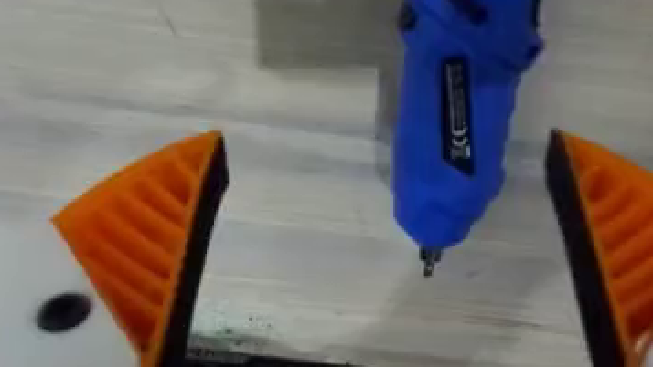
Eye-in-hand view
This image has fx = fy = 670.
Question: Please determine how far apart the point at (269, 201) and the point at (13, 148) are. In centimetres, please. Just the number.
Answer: 12.3

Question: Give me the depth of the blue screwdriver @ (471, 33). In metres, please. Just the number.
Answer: 0.237

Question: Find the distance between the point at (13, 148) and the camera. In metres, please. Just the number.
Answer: 0.330

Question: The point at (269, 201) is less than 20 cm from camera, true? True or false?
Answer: false

